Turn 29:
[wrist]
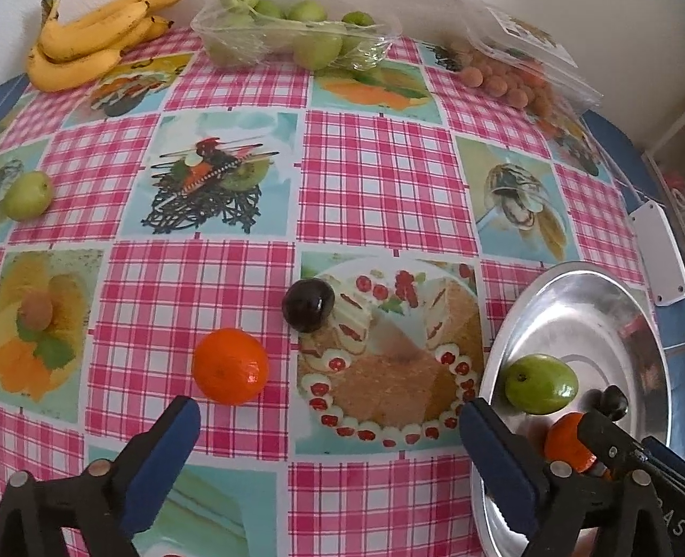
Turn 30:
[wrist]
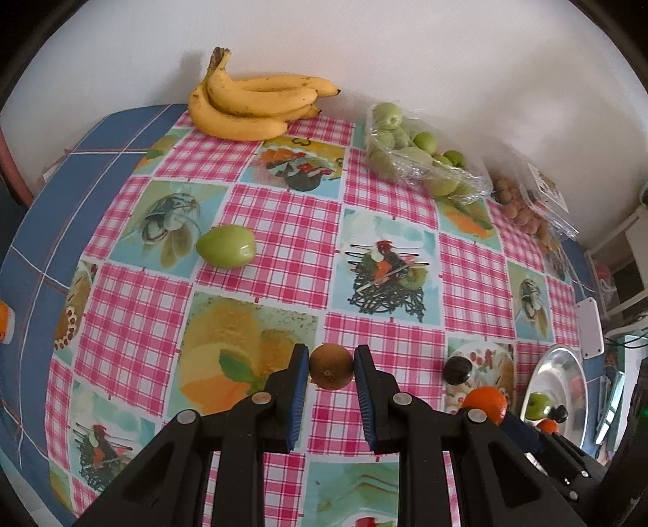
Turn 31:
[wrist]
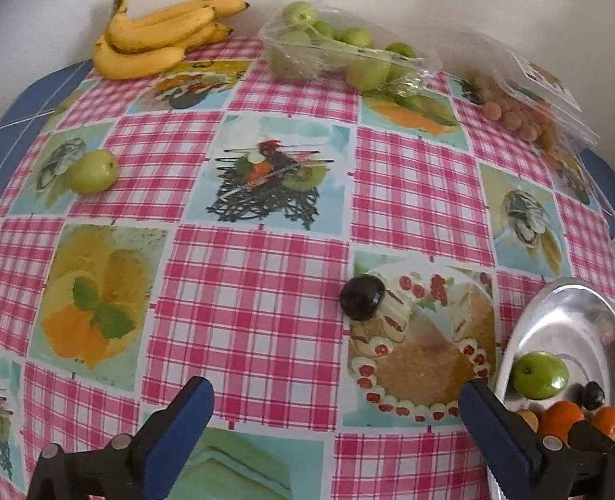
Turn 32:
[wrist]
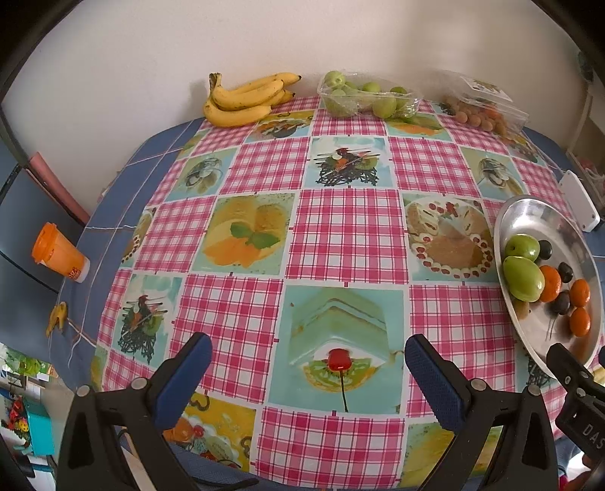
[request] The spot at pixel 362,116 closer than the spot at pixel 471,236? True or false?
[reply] False.
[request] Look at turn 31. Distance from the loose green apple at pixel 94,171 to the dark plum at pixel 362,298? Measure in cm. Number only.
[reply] 22.4
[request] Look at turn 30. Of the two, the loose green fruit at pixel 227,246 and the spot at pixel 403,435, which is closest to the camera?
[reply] spot at pixel 403,435
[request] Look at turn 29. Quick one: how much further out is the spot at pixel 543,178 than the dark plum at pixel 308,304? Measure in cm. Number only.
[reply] 10.2
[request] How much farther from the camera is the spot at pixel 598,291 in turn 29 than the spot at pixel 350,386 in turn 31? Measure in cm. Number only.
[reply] 3.6
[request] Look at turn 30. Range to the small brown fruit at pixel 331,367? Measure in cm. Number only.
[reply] 11.4
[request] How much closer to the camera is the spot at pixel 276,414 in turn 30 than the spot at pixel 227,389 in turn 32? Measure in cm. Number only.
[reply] 11.5
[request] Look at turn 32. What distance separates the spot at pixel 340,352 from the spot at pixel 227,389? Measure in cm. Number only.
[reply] 11.1
